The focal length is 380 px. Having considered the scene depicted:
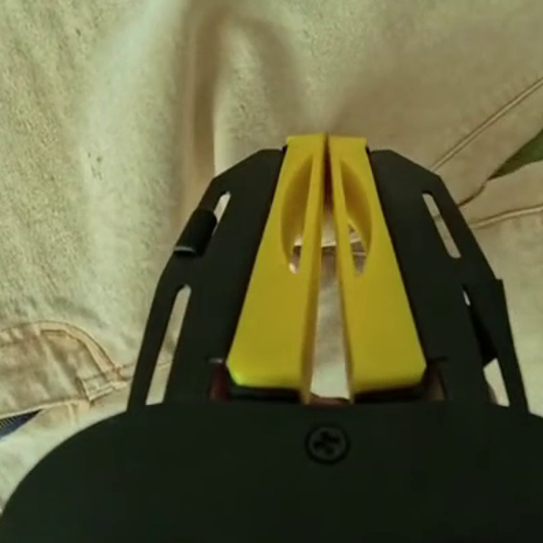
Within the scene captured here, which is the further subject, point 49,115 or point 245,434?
point 49,115

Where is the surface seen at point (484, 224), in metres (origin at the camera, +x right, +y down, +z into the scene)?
(0.158, -0.028, 0.258)

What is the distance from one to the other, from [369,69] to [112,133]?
18.3 cm

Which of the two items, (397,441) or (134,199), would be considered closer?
(397,441)

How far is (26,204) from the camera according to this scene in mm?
236

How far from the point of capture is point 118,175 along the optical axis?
9.24 inches

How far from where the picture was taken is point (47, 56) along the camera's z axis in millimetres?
222

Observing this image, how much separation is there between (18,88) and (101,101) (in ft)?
0.232

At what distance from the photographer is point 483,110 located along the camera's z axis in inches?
9.74

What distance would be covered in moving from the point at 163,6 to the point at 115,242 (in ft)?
0.539

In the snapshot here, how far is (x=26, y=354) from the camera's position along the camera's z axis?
24.0cm

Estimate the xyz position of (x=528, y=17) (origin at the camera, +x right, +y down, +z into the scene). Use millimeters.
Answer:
(233, -218, 242)

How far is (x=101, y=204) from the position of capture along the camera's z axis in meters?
0.236

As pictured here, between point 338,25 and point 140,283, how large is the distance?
0.731 feet

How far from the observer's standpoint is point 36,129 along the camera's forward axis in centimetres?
23.0

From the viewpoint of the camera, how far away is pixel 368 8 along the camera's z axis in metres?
0.232

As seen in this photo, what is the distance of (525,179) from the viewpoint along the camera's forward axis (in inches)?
9.85

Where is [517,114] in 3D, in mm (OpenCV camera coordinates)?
(200, -118, 251)

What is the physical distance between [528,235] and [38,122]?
37.2cm

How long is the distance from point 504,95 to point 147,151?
27.6 centimetres
